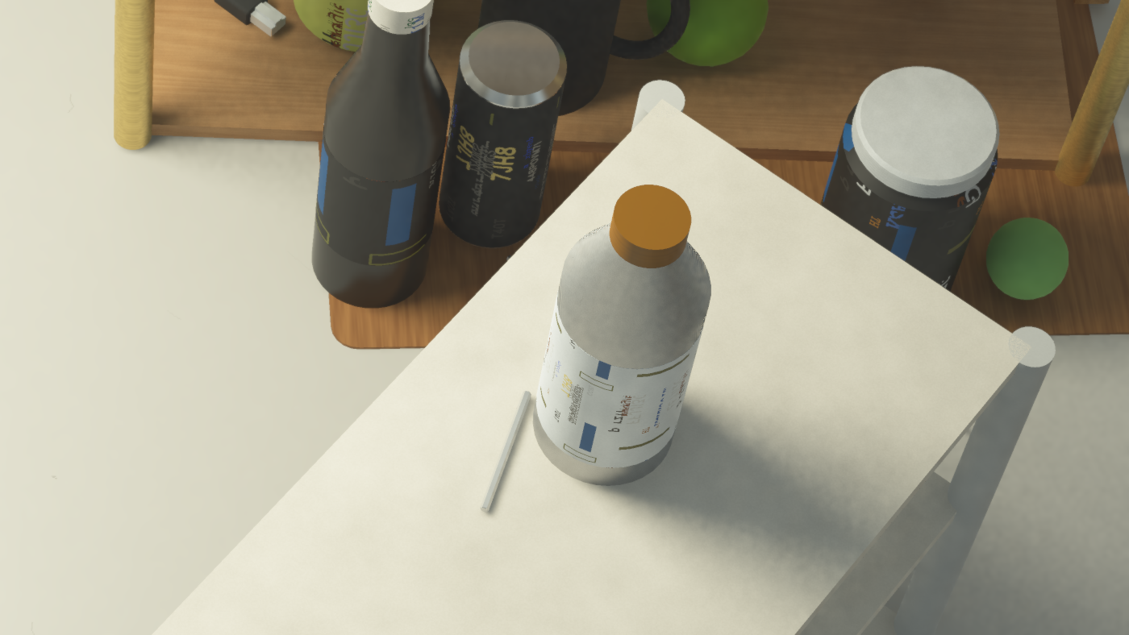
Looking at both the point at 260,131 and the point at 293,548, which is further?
the point at 260,131

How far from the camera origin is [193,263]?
6.026 ft

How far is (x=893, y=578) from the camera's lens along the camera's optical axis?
162.2 centimetres

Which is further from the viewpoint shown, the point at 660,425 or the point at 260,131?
the point at 260,131

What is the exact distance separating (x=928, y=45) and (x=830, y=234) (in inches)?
16.34

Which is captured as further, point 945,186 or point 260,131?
point 260,131

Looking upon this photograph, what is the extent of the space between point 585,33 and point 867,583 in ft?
1.208

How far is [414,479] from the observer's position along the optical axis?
1471 mm

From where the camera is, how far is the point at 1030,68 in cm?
195.0

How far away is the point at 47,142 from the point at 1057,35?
552 millimetres

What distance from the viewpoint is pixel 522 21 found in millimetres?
1832

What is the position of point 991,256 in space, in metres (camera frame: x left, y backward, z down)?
(-0.222, -1.860, -0.032)

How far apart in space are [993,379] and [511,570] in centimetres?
23.1

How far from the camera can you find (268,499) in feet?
5.800

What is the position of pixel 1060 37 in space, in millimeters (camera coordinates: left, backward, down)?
(-274, -1976, -155)

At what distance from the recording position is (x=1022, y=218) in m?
1.864

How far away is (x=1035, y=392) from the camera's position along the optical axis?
1558mm
